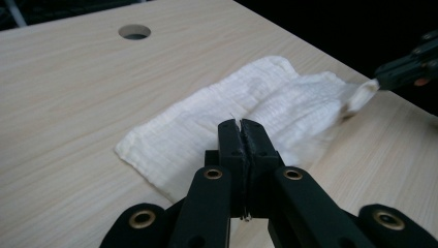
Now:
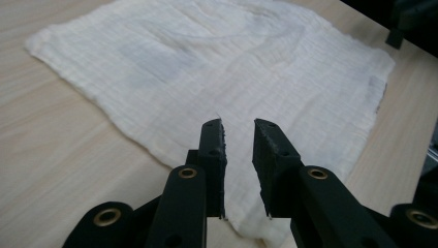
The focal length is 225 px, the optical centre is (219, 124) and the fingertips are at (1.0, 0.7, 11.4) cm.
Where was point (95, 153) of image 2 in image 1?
out of view
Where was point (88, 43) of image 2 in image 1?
[166, 143]
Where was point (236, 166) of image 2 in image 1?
out of view
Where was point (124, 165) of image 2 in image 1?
out of view
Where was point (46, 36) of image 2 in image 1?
[132, 139]
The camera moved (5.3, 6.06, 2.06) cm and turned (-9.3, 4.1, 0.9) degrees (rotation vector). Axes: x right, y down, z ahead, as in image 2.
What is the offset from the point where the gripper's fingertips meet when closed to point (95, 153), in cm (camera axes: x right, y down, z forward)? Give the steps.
Same point in image 1: out of view, so can't triangulate
Depth by eye ≈ 16.5 cm
Right of the camera = (x - centre x) × depth / focal length = (95 - 219) × 16.5 / 225 = -9.1 cm
Down from the camera = (y - centre y) × depth / focal length = (153 - 124) × 16.5 / 225 = 2.1 cm
Offset = (right, down, depth) - fingertips = (-9.1, 2.1, 16.5) - (1.0, 0.7, 11.4) = (-10.1, 1.4, 5.1) cm
If I closed now, would that point be between the fingertips? no
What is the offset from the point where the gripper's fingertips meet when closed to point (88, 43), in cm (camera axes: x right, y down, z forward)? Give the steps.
Same point in image 1: (166, 143)
Lens distortion: small
With the camera's turn undone = (166, 143) rotated by (9.3, -4.1, -0.9) degrees = (149, 107)
Disparity in y = 107 - 43 = 64 px
Pixels from centre = 107 - 124 = -17 px
Depth = (focal length × move down - pixels from centre × move ahead) / disparity = (225 × 6.06 - (-17) × 2.06) / 64 = (1363.5 - (-35.02)) / 64 = 1398.52 / 64 = 21.9 cm
Right of the camera ≈ -12.9 cm
Down from the camera ≈ -7.9 cm
Offset = (right, down, depth) - fingertips = (-12.9, -7.9, 21.9) - (1.0, 0.7, 11.4) = (-13.9, -8.6, 10.5) cm
If I closed now, would that point be between the fingertips? no
